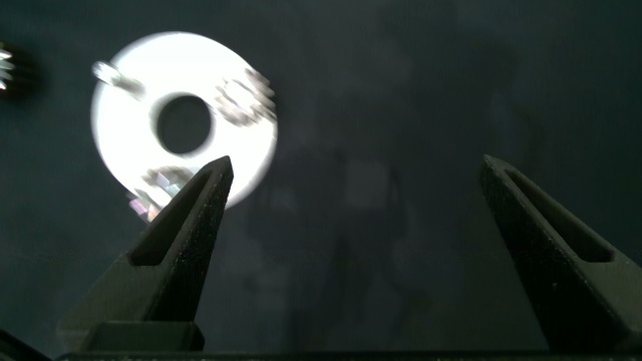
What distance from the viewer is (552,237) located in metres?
0.084

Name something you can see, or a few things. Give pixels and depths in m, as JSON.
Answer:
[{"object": "disc", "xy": [131, 119], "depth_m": 0.248}, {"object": "mounted gear", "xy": [244, 97], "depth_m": 0.246}]

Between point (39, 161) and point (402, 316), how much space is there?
1.047 ft

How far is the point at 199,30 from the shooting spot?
248 mm

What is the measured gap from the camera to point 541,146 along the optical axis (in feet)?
0.858

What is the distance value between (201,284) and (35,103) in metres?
0.260

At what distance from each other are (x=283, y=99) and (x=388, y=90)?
0.082 metres

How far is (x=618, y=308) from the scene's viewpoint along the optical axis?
6.7cm

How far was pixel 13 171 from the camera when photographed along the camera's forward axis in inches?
10.09

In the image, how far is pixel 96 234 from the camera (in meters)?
0.262

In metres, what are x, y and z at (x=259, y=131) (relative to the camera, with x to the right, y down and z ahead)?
(-0.051, -0.038, 0.251)

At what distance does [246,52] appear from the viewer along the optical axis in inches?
9.84

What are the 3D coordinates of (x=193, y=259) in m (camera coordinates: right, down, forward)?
(-0.036, 0.021, 0.089)

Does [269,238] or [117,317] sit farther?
[269,238]

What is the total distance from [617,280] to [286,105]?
0.725ft

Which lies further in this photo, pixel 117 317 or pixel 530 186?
pixel 530 186

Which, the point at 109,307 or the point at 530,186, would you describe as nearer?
the point at 109,307

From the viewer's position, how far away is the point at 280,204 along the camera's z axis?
26.2 centimetres
